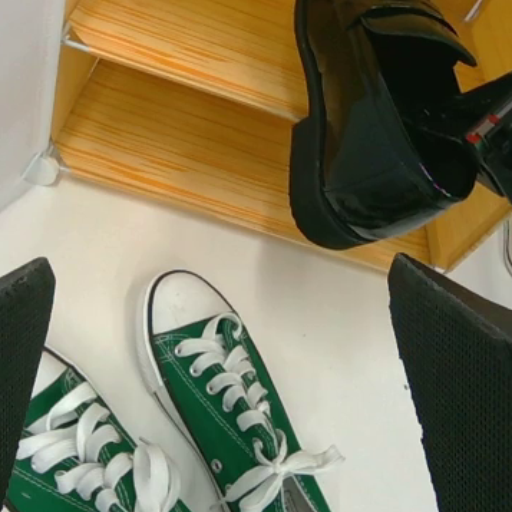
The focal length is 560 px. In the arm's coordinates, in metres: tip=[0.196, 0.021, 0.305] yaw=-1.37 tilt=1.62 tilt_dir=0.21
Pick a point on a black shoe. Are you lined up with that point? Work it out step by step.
Black shoe: pixel (373, 174)
Spot straight below the gripper: (96, 499)
Offset right in the picture ≈ 0.123 m
Offset up in the picture ≈ 0.152 m
Picture right, in the arm's axes = (cos(yaw), sin(yaw)) = (cos(-1.37), sin(-1.37)) = (0.199, -0.980)
Picture up, in the arm's axes = (-sin(yaw), cos(yaw)) = (0.980, 0.199)
Move = offset right * picture right + offset up * picture up = 0.123 * (0.199, -0.980) + 0.152 * (0.980, 0.199) = (0.173, -0.090) m
New position = tip + move = (0.196, 0.021) + (0.173, -0.090) = (0.369, -0.069) m
Distance to move = sqrt(0.173^2 + (-0.090)^2) = 0.195 m
Lined up (within 0.02 m)? 0.195 >= 0.02, so no
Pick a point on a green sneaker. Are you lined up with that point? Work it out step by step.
Green sneaker: pixel (204, 370)
Spot straight below the gripper: (96, 499)
Offset right in the picture ≈ 0.065 m
Offset up in the picture ≈ 0.093 m
Picture right, in the arm's axes = (cos(yaw), sin(yaw)) = (cos(-1.37), sin(-1.37)) = (0.199, -0.980)
Picture up, in the arm's axes = (-sin(yaw), cos(yaw)) = (0.980, 0.199)
Move = offset right * picture right + offset up * picture up = 0.065 * (0.199, -0.980) + 0.093 * (0.980, 0.199) = (0.104, -0.045) m
New position = tip + move = (0.196, 0.021) + (0.104, -0.045) = (0.300, -0.024) m
Distance to move = sqrt(0.104^2 + (-0.045)^2) = 0.113 m
Lined up (within 0.02 m)? 0.113 >= 0.02, so no
